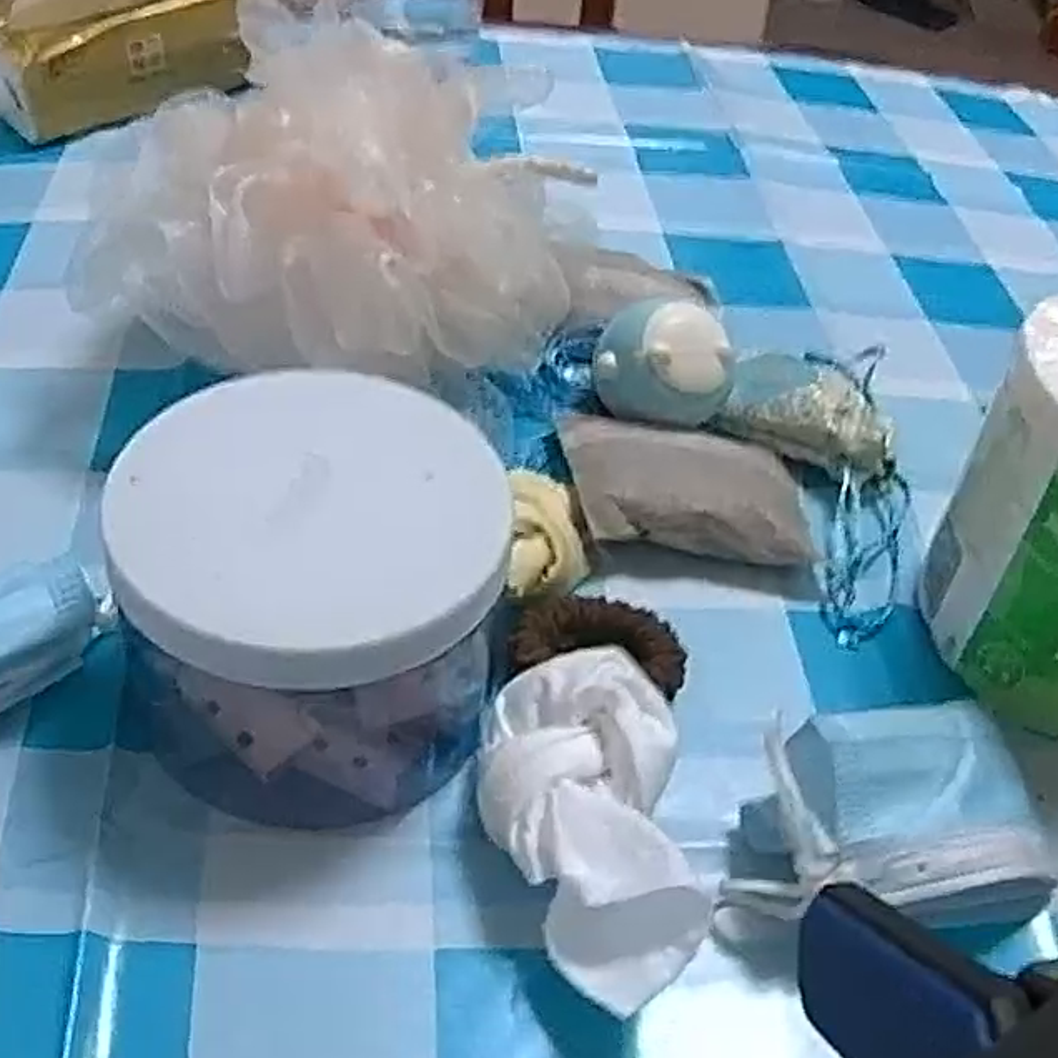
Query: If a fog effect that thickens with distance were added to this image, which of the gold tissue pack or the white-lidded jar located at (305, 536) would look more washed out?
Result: the gold tissue pack
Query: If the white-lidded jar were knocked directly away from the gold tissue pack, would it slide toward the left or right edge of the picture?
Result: right
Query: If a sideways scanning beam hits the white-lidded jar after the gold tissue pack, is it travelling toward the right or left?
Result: right
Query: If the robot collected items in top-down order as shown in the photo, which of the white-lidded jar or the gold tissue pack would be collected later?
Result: the white-lidded jar
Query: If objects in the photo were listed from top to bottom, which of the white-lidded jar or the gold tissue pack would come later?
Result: the white-lidded jar
